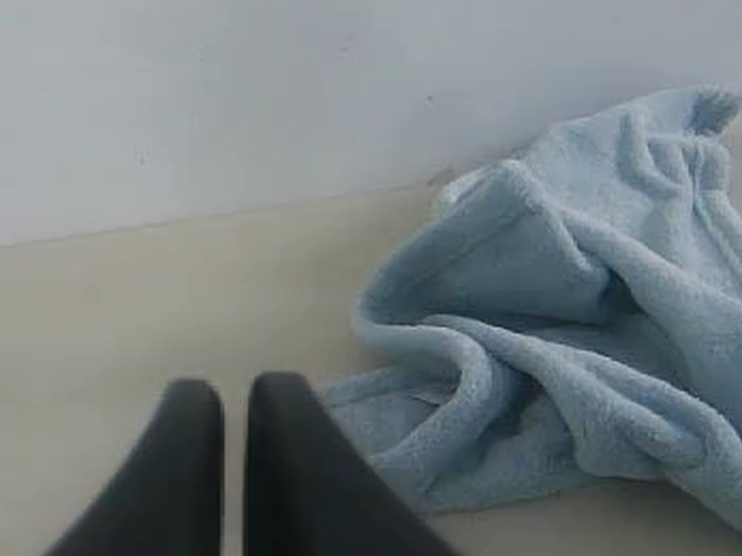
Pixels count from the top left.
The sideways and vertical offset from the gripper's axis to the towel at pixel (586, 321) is 17.6 centimeters right and 16.2 centimeters down.
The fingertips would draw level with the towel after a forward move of 37.7 centimeters.
